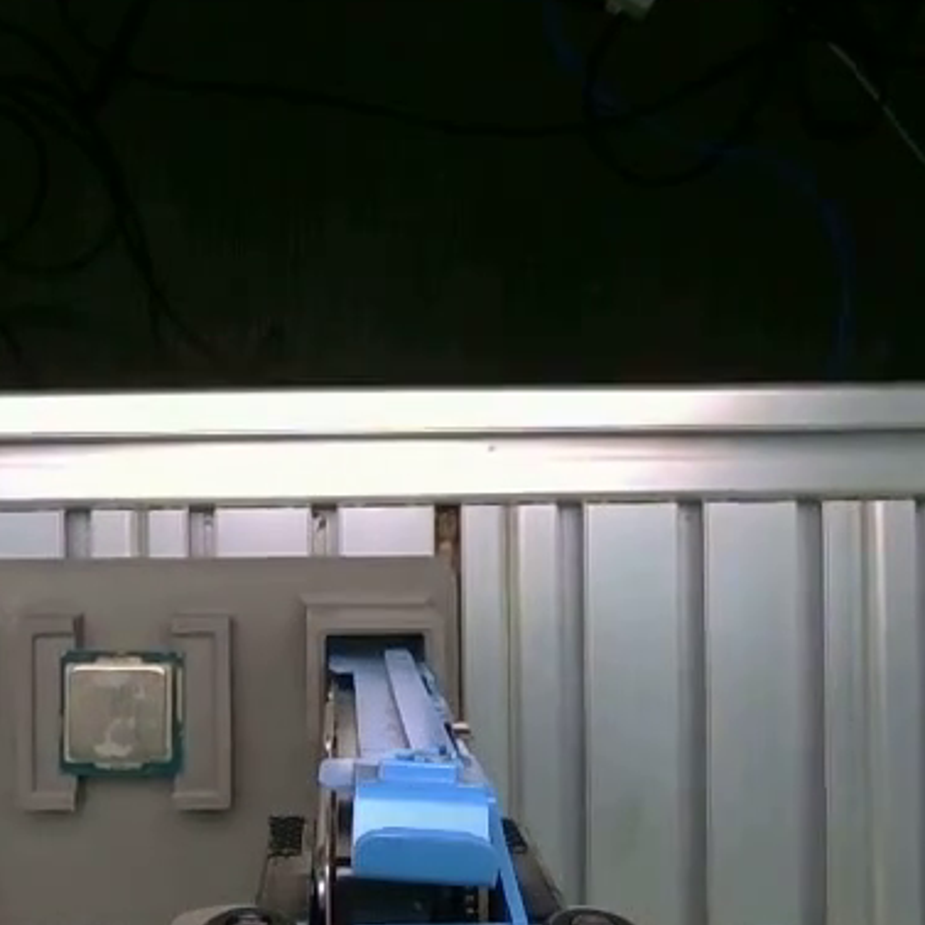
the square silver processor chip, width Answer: About 3.4 cm.
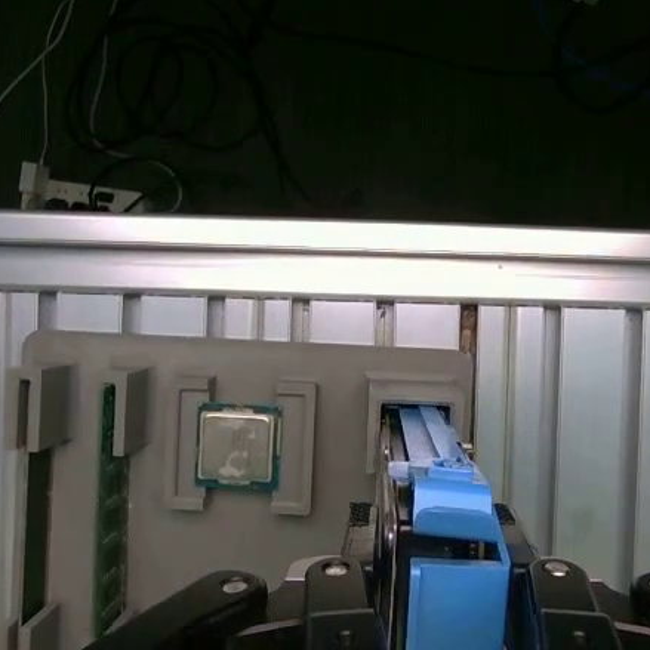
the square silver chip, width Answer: About 3.3 cm.
